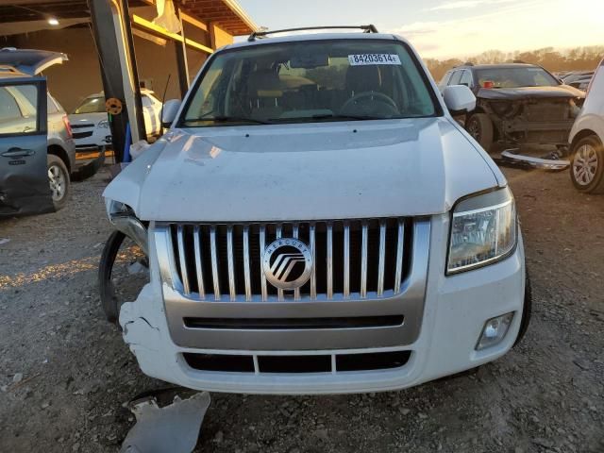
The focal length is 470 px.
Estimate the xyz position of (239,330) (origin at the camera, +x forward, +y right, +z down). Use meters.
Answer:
(1.80, -0.24, 0.40)

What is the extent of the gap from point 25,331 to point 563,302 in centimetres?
367

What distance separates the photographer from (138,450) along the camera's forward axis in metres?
2.01

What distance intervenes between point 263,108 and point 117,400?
195 centimetres

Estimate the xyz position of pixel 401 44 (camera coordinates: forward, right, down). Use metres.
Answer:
(3.39, 0.72, -1.30)

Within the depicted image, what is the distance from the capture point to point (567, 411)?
2.21 m

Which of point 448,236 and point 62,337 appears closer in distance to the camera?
point 448,236

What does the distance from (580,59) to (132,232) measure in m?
61.3

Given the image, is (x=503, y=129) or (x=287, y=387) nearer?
(x=287, y=387)

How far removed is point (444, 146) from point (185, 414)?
171cm

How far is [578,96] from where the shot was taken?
836 cm

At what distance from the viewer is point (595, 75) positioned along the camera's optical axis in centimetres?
580

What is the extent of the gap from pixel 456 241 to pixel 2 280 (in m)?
3.93

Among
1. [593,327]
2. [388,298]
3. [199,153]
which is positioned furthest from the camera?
[593,327]

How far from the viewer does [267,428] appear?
223 cm

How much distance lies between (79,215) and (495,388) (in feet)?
17.9

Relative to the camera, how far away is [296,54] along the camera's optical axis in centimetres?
337

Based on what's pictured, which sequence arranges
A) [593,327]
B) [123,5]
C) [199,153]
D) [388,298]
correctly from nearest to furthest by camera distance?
[388,298]
[199,153]
[593,327]
[123,5]

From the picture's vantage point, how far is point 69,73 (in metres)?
18.7

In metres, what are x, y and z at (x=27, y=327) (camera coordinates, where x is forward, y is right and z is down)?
(3.25, -1.89, 0.69)

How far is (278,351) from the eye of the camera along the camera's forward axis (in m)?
1.82

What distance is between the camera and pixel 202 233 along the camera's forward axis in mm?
1854
